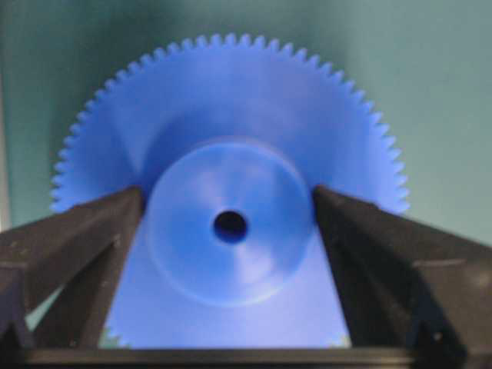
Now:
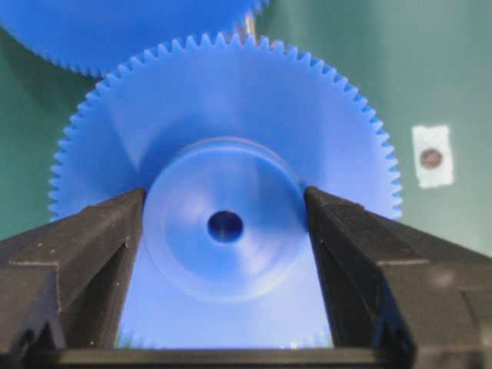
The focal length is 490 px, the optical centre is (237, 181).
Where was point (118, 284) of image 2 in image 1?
moved
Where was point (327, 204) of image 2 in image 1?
moved
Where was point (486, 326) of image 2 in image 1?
moved
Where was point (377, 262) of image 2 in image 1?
on the gripper
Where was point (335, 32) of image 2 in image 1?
out of view
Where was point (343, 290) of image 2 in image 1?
on the gripper
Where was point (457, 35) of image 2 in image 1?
out of view
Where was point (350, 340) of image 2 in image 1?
on the gripper
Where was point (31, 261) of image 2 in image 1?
on the gripper
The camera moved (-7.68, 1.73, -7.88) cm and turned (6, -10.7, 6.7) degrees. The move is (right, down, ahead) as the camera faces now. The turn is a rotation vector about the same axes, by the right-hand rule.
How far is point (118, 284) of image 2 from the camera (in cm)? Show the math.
Same point in image 1: it moved, so can't triangulate
Depth ≈ 14.4 cm
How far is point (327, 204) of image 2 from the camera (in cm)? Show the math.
Same point in image 1: it moved, so can't triangulate
Depth ≈ 14.1 cm
